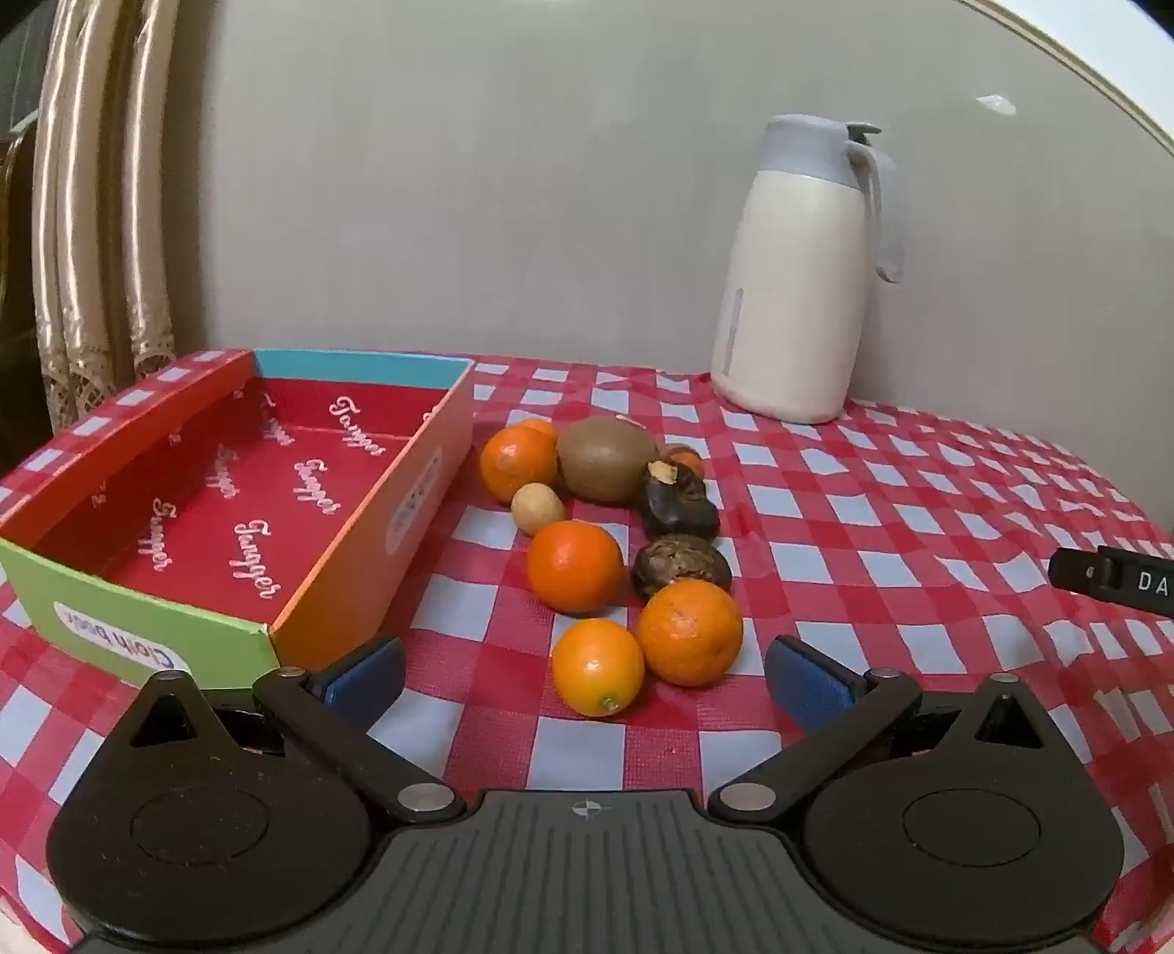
In terms of the image's left and right, which way does the fruit @ <596, 660> go to reach the box @ <234, 518>?
Answer:
Left.
Is the fruit @ <596, 660> too wide for fingers limited to a 2.2 centimetres opening? (Y/N)
Answer:
Y.
